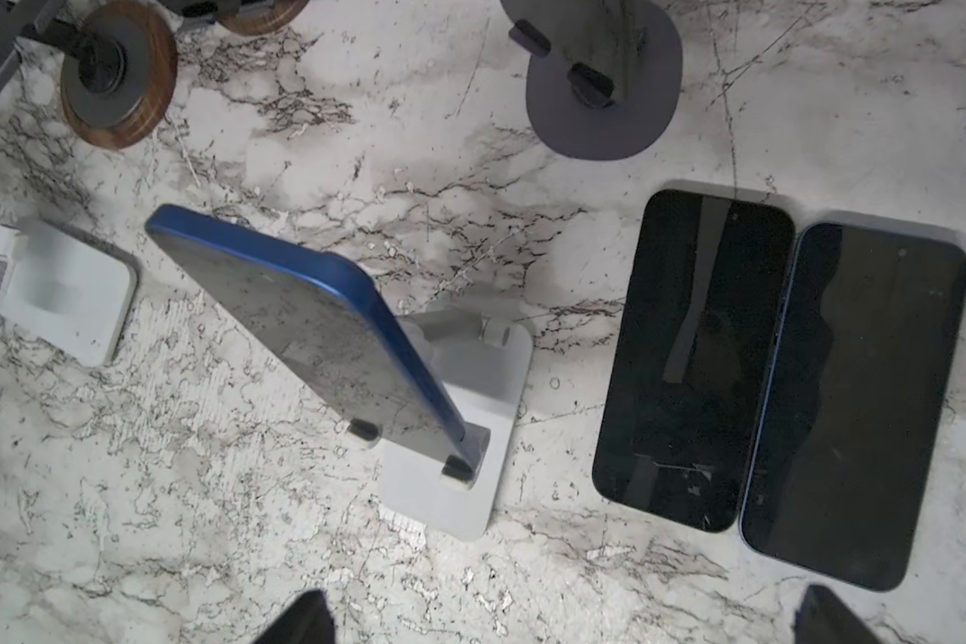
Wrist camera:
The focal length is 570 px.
To put the blue-edged phone at (x=304, y=299) at the image centre by sliding the object itself, should it move left or right?
A) right
B) left
A
To set a cup down right next to the blue-edged phone at (x=304, y=299), which side of the image should it go on, right or left?
A) right
B) left
B
Mirror this picture across its horizontal midline: is the black phone at (x=711, y=249) now left or right of centre?
A) left
B) right
B
